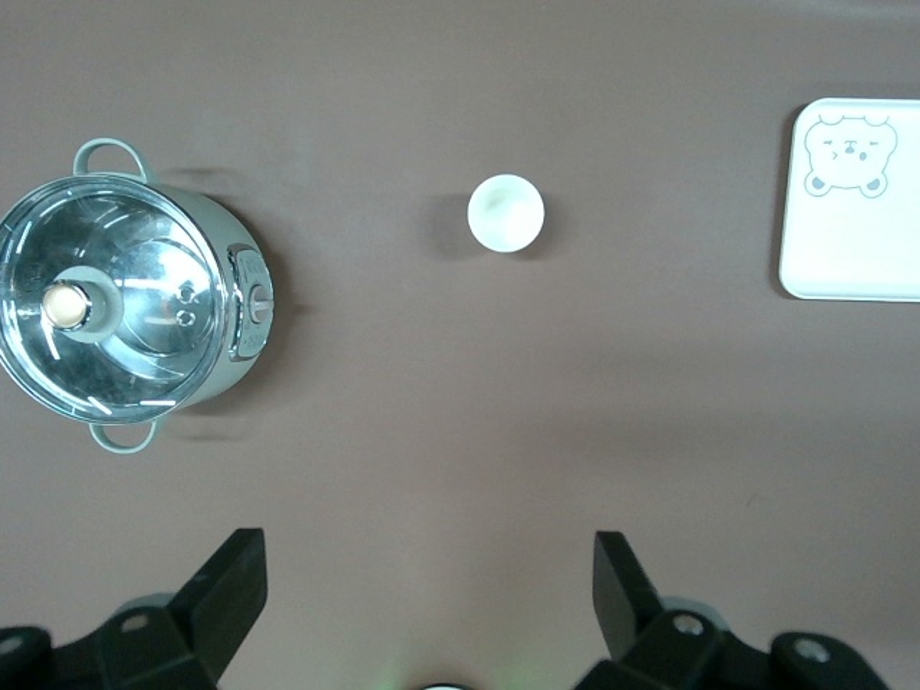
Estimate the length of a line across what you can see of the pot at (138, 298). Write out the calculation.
Physical span ≈ 26.2 cm
Opposite edges: (27, 392), (216, 203)
Span in the image = √((216 − 27)² + (392 − 203)²) = 267 px
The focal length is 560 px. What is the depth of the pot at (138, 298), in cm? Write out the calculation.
Distance = focal length × physical span / span in the image = 560 × 26.2 / 267 = 55.0 cm
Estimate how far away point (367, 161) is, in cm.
64.2
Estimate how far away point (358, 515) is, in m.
0.697
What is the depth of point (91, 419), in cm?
54.4
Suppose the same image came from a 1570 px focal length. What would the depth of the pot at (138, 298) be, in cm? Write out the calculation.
Distance = focal length × physical span / span in the image = 1570 × 26.2 / 267 = 154.1 cm
